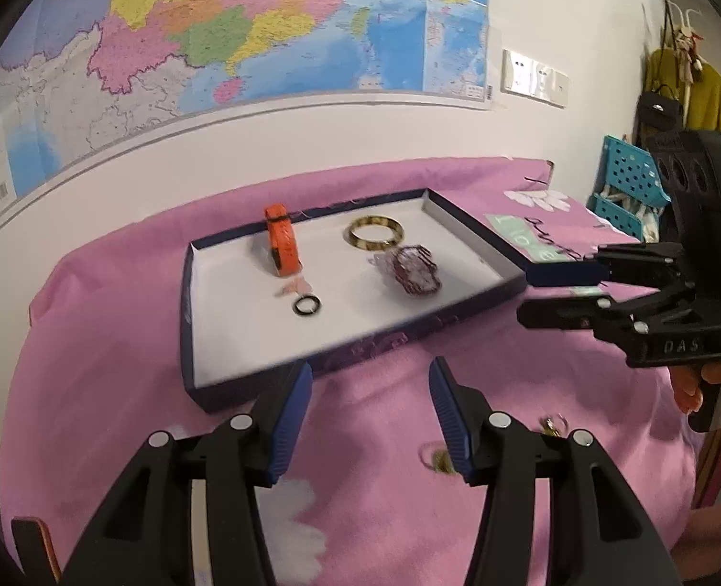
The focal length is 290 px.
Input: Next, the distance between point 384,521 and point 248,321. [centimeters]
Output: My estimate is 17.9 cm.
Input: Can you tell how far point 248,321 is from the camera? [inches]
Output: Estimated at 9.0 in.
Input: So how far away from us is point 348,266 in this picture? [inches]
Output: I'd estimate 11.1 in.
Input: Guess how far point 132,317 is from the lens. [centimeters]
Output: 22.9 cm or so.
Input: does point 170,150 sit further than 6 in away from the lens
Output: Yes
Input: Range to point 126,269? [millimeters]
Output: About 293 mm from the camera.
